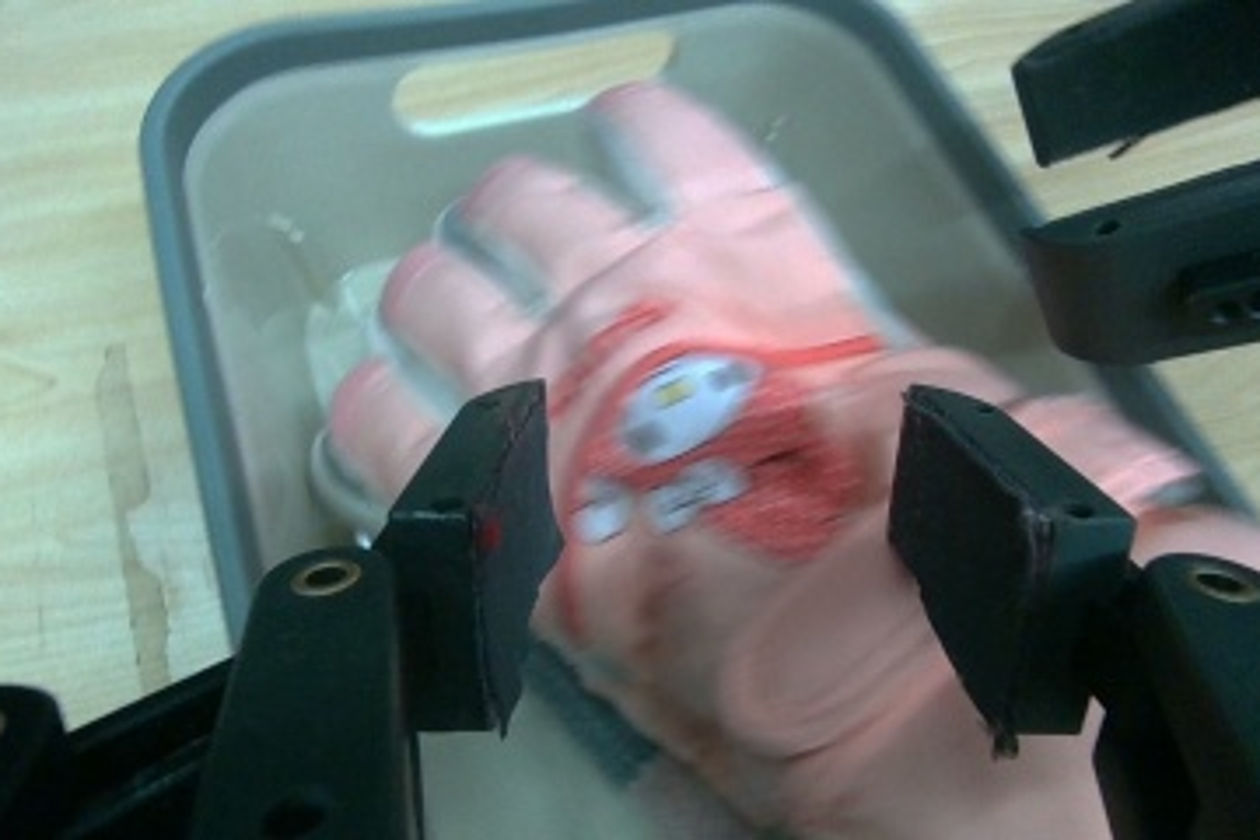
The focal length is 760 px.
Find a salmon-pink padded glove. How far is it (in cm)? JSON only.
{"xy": [729, 610], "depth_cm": 12.2}
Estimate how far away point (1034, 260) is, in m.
0.12
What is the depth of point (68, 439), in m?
0.22
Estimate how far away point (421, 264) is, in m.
0.17
